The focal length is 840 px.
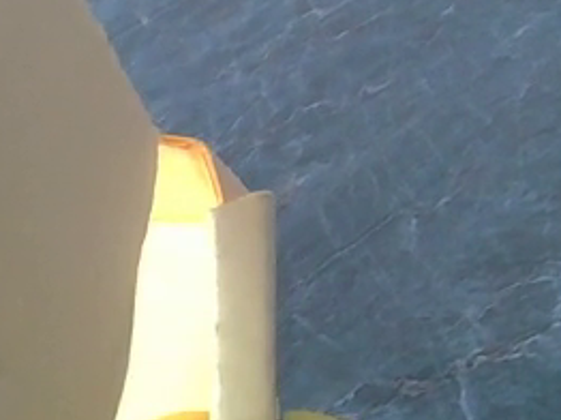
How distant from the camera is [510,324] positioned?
0.841ft

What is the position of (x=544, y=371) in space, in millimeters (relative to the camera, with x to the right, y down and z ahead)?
(75, 45, 243)

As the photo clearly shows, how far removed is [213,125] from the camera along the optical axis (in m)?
0.40

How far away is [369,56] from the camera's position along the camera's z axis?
35.4cm

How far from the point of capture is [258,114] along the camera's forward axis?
38.0cm

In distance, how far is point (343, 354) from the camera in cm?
28.8

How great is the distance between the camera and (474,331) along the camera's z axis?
0.26 m

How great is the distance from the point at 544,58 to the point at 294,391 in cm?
14.6

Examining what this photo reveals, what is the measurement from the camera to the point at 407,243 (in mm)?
294

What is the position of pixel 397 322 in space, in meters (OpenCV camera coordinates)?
(0.038, 0.037, 0.281)

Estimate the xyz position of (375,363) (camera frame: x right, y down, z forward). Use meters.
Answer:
(0.031, 0.049, 0.279)

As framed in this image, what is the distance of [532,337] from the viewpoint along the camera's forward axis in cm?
25.0

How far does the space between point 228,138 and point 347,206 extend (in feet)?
0.29

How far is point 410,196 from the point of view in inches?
11.97
